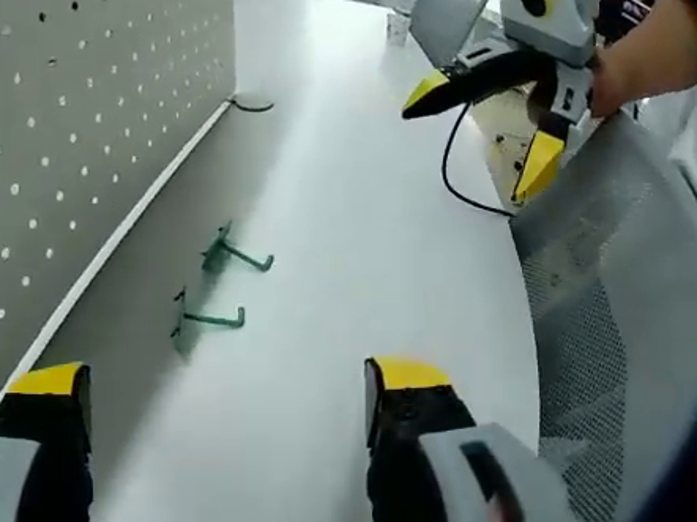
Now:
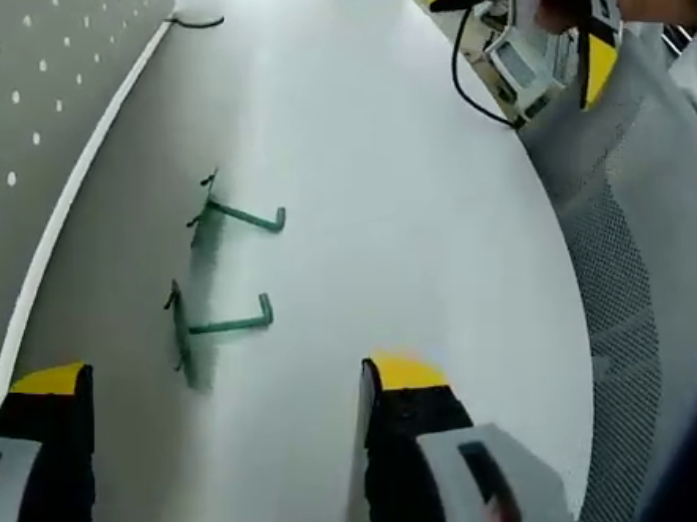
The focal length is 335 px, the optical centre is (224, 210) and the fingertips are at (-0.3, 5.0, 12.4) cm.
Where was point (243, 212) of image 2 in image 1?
[243, 253]
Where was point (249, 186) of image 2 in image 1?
[254, 236]
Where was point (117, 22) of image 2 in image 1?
[168, 89]
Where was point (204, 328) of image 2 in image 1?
[195, 317]
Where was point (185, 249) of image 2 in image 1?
[196, 269]
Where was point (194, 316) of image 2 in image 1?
[190, 309]
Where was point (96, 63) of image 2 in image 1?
[144, 124]
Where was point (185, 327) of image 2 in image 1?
[183, 313]
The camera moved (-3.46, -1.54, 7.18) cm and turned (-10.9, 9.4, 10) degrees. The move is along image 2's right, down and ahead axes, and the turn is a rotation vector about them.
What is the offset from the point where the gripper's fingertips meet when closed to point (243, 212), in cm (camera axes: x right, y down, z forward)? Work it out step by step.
Match in image 1: (243, 253)
Lens distortion: small
Without the rotation = (243, 253) rotated by (10.9, -9.4, -10) degrees = (190, 190)
Disparity in x = 190 - 243 = -53 px
Pixels from centre = 190 - 224 = -34 px
Depth = (focal length * move right - pixels from centre * move ahead) / disparity = (335 * (-3.46) - (-34) * 7.18) / (-53) = (-1159.1 - (-244.12)) / (-53) = -914.98 / (-53) = 17.3 cm
Right of the camera = (x - centre x) * depth / focal length = (243 - 224) * 17.3 / 335 = 1.0 cm
Down from the camera = (y - centre y) * depth / focal length = (212 - 210) * 17.3 / 335 = 0.1 cm
From the fingertips = (right, down, depth) - fingertips = (1.0, 0.1, 17.3) - (-0.3, 5.0, 12.4) = (1.3, -4.9, 4.9) cm
Between the fingers? no
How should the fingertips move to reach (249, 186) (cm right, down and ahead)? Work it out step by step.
Match in image 1: (254, 236)
Lens distortion: small
Without the rotation = (254, 236) rotated by (10.9, -9.4, -10) degrees = (198, 171)
Disparity in x = 198 - 249 = -51 px
Pixels from centre = 198 - 224 = -26 px
Depth = (focal length * move right - pixels from centre * move ahead) / disparity = (335 * (-3.46) - (-26) * 7.18) / (-51) = (-1159.1 - (-186.68)) / (-51) = -972.42 / (-51) = 19.1 cm
Right of the camera = (x - centre x) * depth / focal length = (249 - 224) * 19.1 / 335 = 1.4 cm
Down from the camera = (y - centre y) * depth / focal length = (186 - 210) * 19.1 / 335 = -1.4 cm
From the fingertips = (right, down, depth) - fingertips = (1.4, -1.4, 19.1) - (-0.3, 5.0, 12.4) = (1.7, -6.4, 6.7) cm
Between the fingers? no
